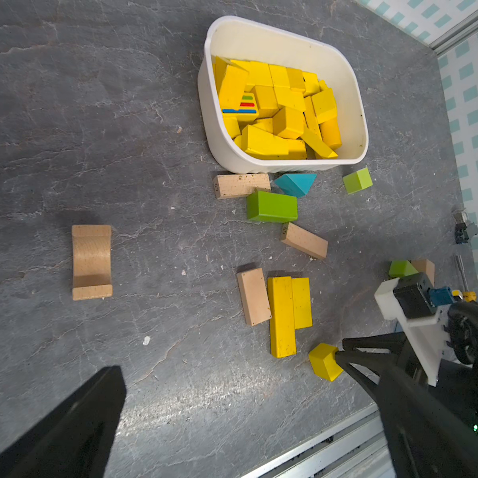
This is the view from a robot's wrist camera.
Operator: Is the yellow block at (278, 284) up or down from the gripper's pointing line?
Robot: Shift down.
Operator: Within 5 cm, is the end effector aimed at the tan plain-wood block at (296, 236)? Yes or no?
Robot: No
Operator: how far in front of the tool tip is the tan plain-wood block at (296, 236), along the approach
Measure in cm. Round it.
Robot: 26 cm ahead.
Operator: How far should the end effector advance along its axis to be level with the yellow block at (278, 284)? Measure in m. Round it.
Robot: The yellow block at (278, 284): 0.21 m.
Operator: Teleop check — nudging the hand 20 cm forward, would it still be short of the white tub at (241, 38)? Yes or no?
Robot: Yes
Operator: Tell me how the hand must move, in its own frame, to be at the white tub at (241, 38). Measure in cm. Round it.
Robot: Shift 1 cm left, 14 cm up and 32 cm forward.
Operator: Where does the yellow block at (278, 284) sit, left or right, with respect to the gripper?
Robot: Right for the yellow block at (278, 284).
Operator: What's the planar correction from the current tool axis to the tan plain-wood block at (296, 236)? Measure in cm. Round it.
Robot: It's 7 cm right and 8 cm down.
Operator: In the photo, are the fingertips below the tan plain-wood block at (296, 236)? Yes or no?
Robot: Yes.
